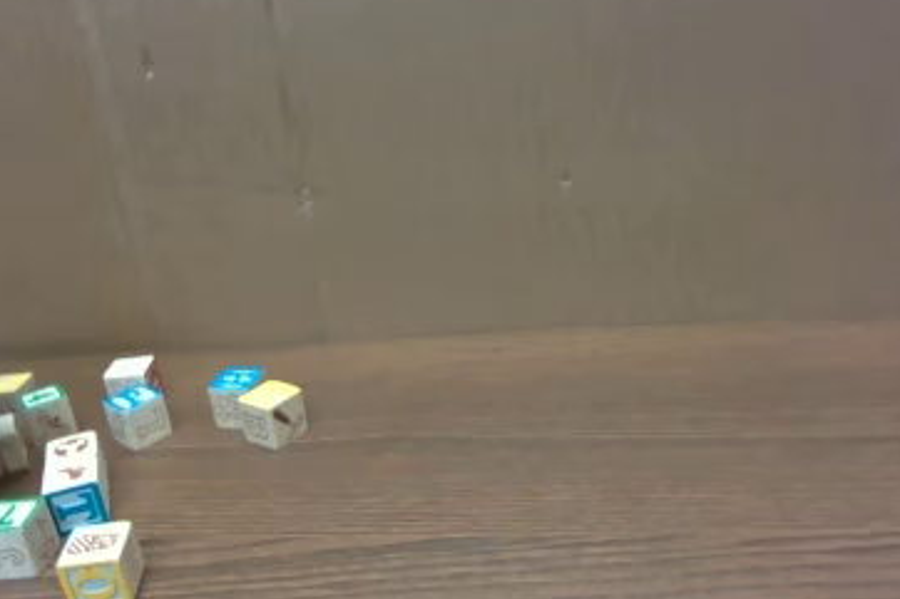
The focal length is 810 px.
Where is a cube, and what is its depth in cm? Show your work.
Position in the image: (274, 403)
Opposite edges: (265, 384), (281, 447)
Apparent size = sqrt((281 - 265)**2 + (447 - 384)**2) = 65 px
Physical size ~ 4.1 cm
Distance = focal length * physical size / apparent size = 810 * 4.1 / 65 = 51.1 cm
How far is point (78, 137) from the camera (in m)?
0.62
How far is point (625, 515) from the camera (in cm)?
40.6
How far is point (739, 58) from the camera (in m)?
0.52
